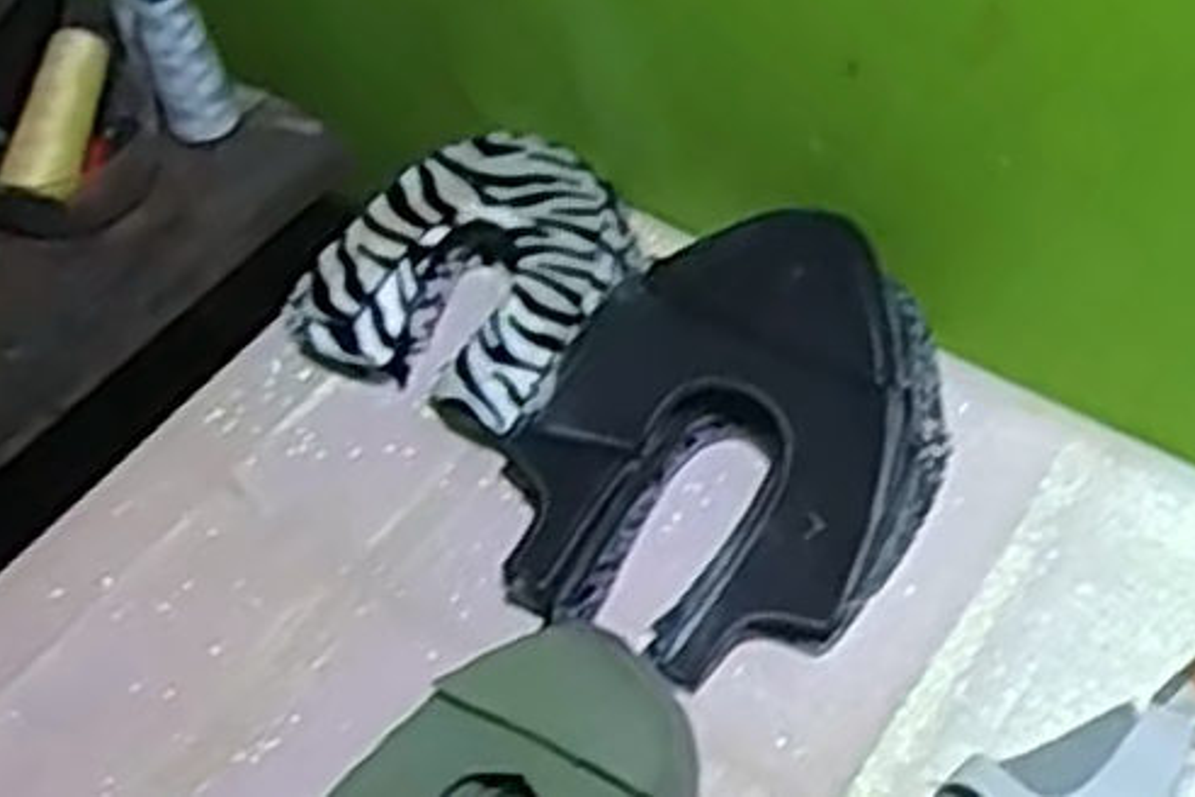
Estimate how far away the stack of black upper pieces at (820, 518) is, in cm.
79.5
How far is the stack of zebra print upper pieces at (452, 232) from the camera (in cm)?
88.8
